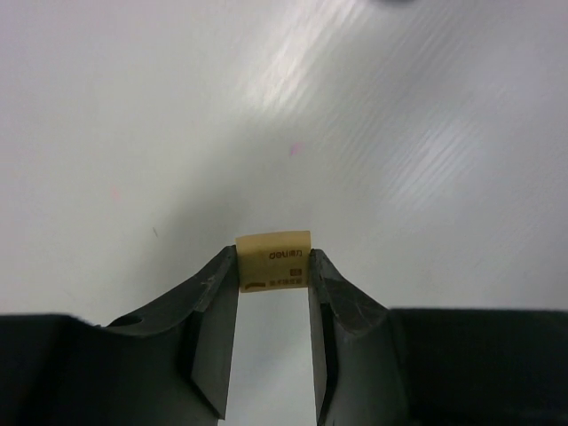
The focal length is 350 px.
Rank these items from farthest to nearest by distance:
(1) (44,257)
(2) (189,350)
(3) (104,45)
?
(1) (44,257) > (3) (104,45) > (2) (189,350)

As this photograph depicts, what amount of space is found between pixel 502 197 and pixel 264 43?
0.583ft

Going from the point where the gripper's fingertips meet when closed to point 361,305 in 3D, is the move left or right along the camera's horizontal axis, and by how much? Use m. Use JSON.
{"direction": "right", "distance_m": 0.024}

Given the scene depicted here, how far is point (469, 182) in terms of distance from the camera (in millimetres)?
220

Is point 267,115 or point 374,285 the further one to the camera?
point 374,285

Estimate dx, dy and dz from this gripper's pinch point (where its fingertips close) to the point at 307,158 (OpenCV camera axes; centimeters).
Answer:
(1.9, -5.2, 6.1)

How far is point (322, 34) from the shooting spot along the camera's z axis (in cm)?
19.5

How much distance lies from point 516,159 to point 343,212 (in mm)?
117

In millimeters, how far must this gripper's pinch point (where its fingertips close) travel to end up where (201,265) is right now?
87

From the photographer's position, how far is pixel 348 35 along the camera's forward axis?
0.642 feet

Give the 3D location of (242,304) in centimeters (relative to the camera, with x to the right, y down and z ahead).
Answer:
(-2.9, 5.8, 22.9)

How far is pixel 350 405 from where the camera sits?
6.6cm

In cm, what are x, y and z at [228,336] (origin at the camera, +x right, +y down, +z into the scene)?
(-2.1, 4.2, 12.3)

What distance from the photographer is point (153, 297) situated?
8.79 inches

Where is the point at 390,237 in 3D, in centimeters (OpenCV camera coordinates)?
(6.7, 1.3, 22.5)

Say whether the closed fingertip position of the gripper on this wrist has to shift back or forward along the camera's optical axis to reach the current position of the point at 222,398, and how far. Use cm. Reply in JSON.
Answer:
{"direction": "back", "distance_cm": 3.6}

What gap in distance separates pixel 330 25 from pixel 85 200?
6.91 inches

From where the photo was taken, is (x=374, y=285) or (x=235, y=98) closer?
(x=235, y=98)

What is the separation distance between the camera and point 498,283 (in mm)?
239

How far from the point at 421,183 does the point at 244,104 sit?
0.391ft

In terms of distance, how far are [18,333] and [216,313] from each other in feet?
0.228

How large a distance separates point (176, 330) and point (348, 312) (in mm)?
37

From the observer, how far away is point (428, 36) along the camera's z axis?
19.9 cm

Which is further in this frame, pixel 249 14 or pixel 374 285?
pixel 374 285

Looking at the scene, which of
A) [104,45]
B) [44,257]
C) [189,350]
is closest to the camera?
[189,350]

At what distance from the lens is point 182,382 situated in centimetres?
7.1

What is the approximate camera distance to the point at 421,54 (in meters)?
0.201
